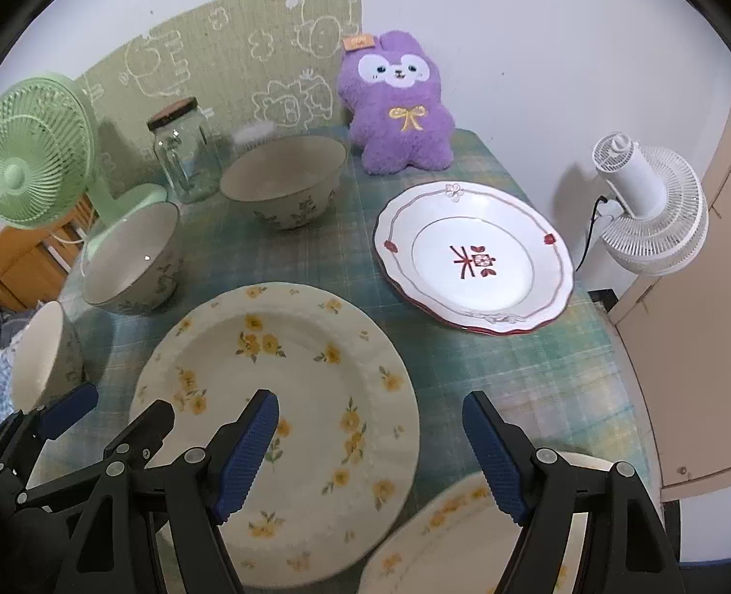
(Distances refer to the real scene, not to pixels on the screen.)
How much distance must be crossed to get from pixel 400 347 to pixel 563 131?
0.572 metres

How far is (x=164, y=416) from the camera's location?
0.401 ft

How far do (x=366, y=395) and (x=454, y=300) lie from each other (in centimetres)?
10.7

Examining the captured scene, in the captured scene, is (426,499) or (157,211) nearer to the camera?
(426,499)

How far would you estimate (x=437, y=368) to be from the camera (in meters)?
0.205

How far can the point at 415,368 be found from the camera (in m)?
0.206

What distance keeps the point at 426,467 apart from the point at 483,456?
9.7cm

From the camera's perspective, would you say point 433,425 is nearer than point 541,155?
Yes

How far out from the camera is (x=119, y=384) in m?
0.206

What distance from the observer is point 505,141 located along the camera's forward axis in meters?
0.469

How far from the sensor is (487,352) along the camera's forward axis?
0.209 metres

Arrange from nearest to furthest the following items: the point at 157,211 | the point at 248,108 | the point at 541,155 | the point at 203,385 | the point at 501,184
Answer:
the point at 203,385
the point at 157,211
the point at 501,184
the point at 248,108
the point at 541,155

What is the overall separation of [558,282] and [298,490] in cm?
24.7

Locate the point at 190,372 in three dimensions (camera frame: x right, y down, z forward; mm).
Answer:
(-132, 55, 192)

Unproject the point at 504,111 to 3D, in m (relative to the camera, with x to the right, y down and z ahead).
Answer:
(0.243, -0.335, 0.417)

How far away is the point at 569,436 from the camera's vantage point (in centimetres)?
16.3

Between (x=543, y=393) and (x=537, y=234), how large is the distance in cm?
15.0

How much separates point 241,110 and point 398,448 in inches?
19.49

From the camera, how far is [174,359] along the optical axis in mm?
188

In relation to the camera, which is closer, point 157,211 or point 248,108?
point 157,211

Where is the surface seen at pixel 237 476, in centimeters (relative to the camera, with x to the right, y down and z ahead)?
(-3.7, 5.1, 6.9)

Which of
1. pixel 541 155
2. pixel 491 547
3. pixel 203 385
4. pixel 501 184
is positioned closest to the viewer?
pixel 491 547

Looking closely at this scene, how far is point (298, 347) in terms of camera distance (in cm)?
20.4
